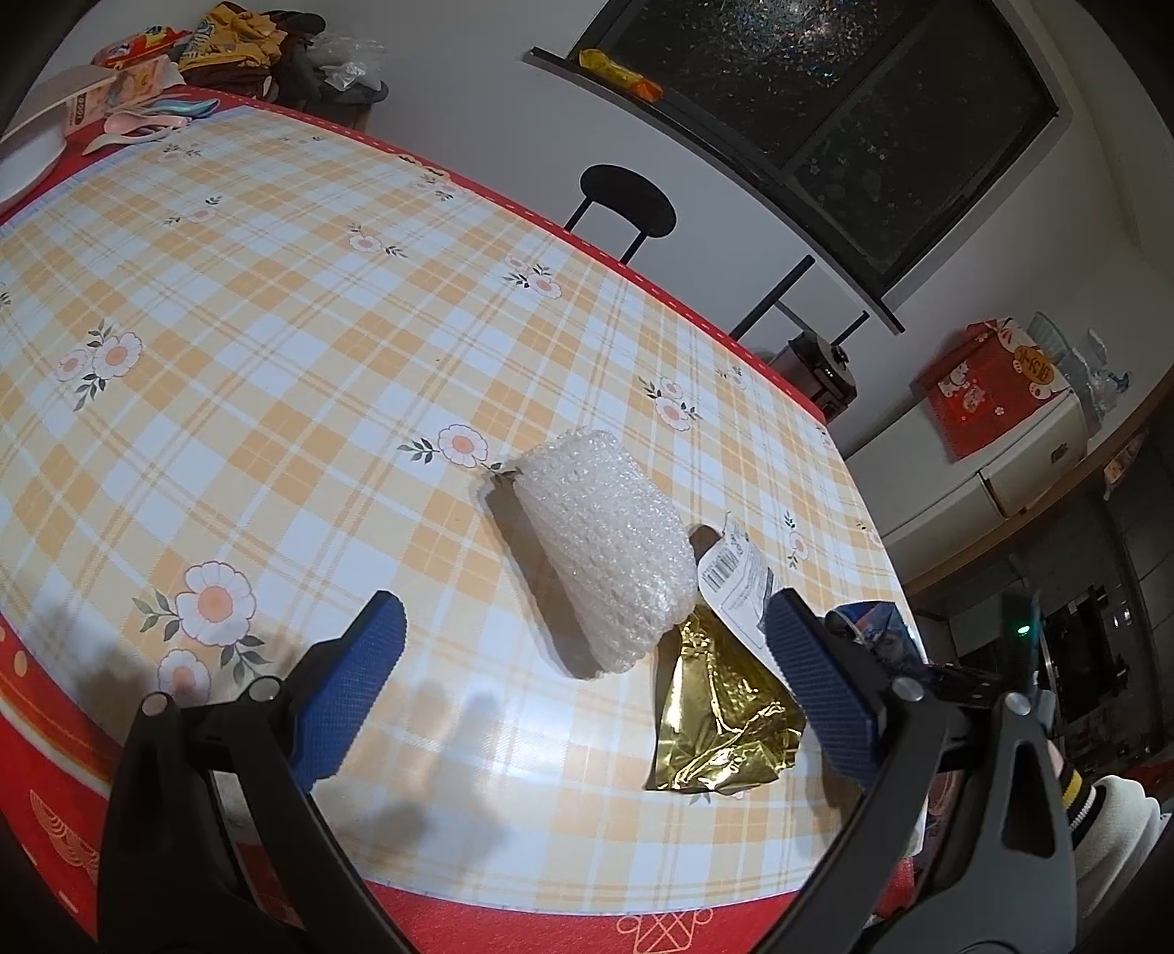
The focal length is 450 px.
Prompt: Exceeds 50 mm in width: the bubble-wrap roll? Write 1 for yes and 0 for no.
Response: 1

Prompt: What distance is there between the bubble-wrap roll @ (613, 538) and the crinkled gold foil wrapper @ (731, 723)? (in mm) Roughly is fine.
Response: 130

